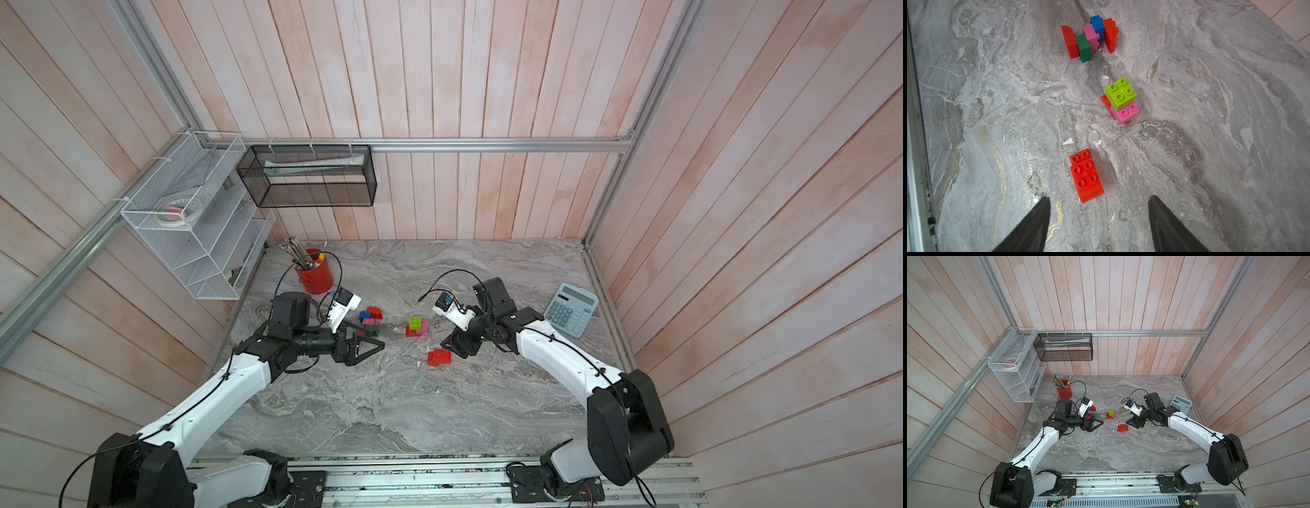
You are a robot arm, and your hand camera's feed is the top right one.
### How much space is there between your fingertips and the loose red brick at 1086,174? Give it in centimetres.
Approximately 9.4 cm.

